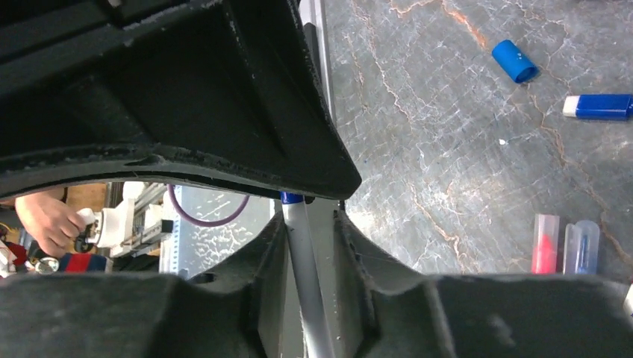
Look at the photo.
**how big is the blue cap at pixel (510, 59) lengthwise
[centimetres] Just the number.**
3.3

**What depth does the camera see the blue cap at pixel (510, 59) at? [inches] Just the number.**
8.8

